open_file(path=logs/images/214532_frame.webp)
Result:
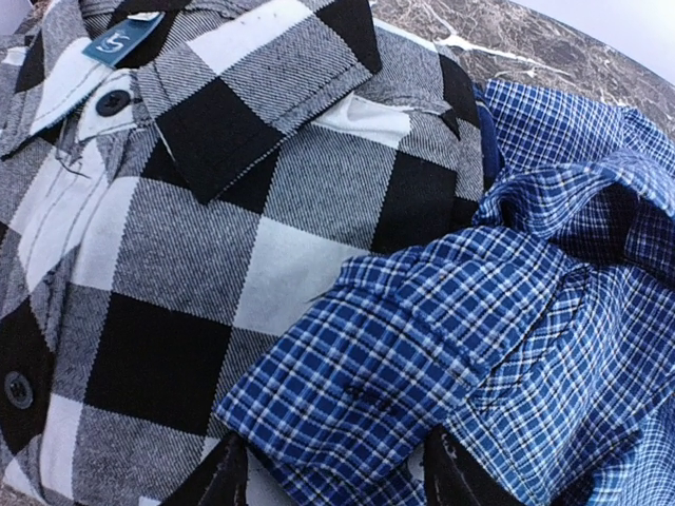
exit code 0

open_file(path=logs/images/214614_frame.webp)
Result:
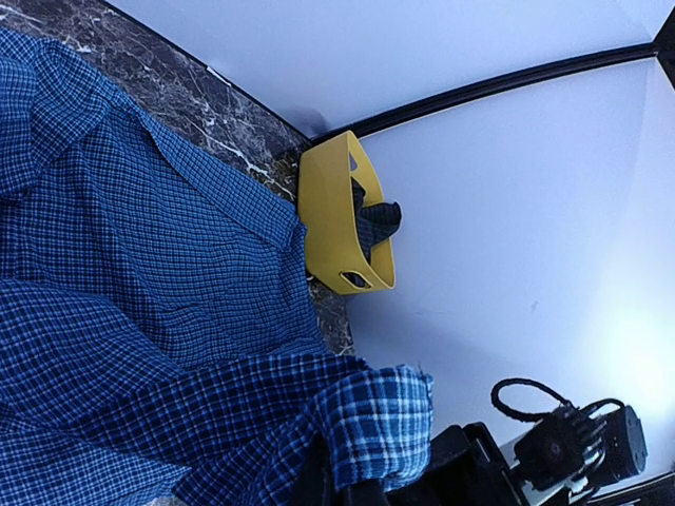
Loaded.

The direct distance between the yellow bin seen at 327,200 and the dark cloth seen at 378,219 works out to 19.4cm.
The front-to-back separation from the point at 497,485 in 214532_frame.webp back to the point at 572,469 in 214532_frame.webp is 3.5cm.
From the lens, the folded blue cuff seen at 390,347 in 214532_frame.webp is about 9.0cm away.
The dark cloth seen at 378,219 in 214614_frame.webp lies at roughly 77.4cm from the camera.
